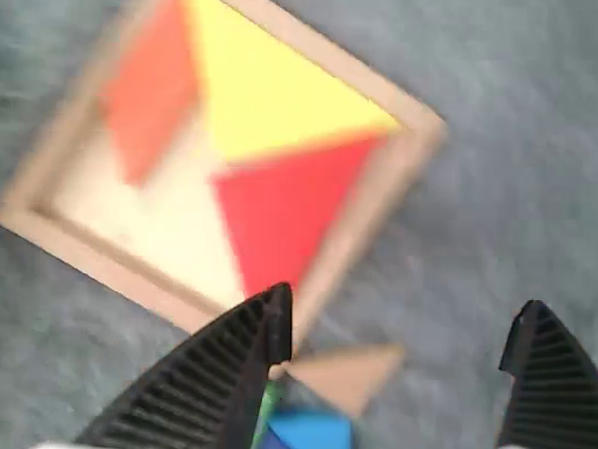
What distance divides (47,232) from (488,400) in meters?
0.18

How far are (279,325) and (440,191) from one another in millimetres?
110

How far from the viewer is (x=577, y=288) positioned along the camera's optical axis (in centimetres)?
20.3

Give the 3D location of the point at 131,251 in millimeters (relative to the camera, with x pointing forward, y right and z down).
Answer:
(199, -65, 11)

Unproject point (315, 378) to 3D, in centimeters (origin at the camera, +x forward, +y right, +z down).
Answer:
(20.4, 0.6, 6.2)

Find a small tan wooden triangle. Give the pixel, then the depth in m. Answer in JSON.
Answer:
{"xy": [338, 376], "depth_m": 0.204}

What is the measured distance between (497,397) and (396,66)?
14.0cm

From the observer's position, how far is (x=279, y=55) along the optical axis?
0.19 metres

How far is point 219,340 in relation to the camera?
105 millimetres

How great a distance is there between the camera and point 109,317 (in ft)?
0.66

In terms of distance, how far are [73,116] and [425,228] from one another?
140 millimetres

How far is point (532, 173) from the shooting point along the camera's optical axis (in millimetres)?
199

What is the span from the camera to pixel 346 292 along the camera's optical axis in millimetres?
202

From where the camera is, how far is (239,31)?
0.19 metres

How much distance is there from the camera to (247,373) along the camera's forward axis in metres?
0.10
